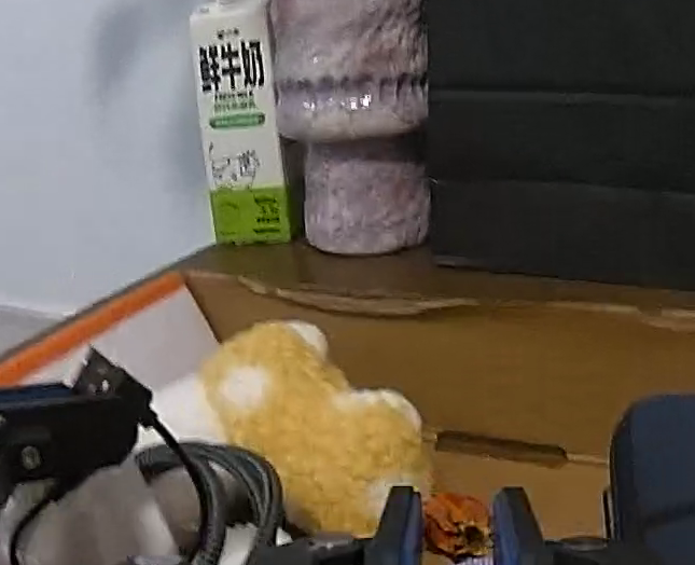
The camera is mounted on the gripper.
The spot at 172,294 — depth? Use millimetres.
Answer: 382 mm
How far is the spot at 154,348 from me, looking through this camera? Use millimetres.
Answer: 364 mm
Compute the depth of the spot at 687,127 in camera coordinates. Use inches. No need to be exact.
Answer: 18 in
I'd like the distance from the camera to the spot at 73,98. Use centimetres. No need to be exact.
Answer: 91 cm
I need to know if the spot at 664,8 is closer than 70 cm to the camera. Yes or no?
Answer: yes
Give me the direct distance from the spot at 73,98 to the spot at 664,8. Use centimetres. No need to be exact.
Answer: 70 cm
